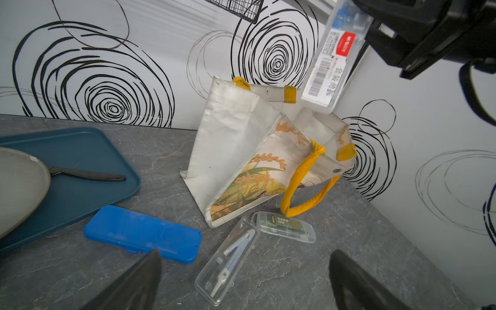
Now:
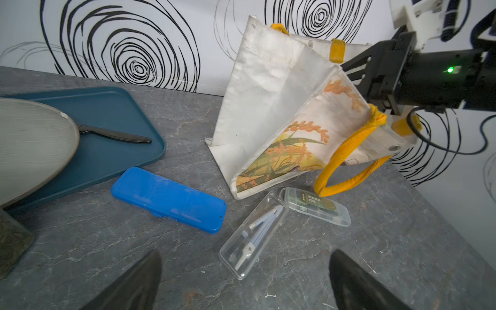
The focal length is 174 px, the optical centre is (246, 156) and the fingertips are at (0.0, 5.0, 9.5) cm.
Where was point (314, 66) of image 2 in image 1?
[266, 112]
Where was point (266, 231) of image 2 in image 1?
[240, 255]
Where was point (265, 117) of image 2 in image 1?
[234, 151]
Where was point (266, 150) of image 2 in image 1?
[235, 180]
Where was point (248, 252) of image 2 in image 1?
[223, 278]
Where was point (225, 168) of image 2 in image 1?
[200, 199]
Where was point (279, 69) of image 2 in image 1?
[242, 113]
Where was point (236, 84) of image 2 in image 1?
[206, 125]
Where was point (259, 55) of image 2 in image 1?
[224, 104]
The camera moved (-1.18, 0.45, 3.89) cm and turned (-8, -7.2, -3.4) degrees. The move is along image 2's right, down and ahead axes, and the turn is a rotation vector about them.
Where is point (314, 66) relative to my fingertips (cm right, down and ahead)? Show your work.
Same point in image 1: (266, 112)
Lens distortion: small, but non-square pixels can throw off triangulation
Estimated depth ≈ 20.0 cm
Right of the camera ≈ 7.8 cm
Down from the camera ≈ -9.8 cm
From the fingertips = (right, down, depth) - fingertips = (7.8, -9.8, 20.0) - (0.0, 5.0, 9.5) = (7.8, -14.8, 10.5) cm
Between the fingers? no
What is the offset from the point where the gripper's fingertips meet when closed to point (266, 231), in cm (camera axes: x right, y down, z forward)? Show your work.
Same point in image 1: (240, 255)
Lens distortion: small
Corrected for the turn = (240, 255) rotated by (8, 7.2, 3.4) degrees = (257, 225)
Disparity in x = 257 - 266 = -9 px, too small to triangulate
Estimated depth ≈ 26.8 cm
Right of the camera ≈ 3.1 cm
Down from the camera ≈ 10.8 cm
From the fingertips = (right, down, depth) - fingertips = (3.1, 10.8, 26.8) - (0.0, 5.0, 9.5) = (3.1, 5.8, 17.3) cm
Between the fingers? no
